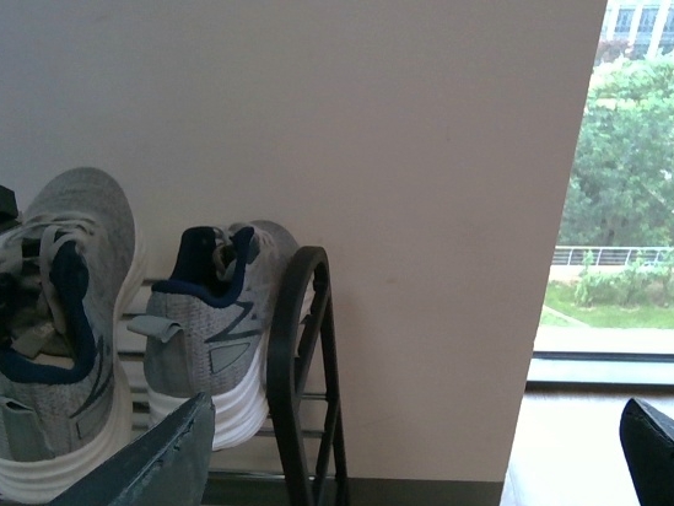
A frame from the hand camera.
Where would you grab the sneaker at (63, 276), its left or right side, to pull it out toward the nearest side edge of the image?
left
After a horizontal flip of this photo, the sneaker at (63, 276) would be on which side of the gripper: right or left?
right
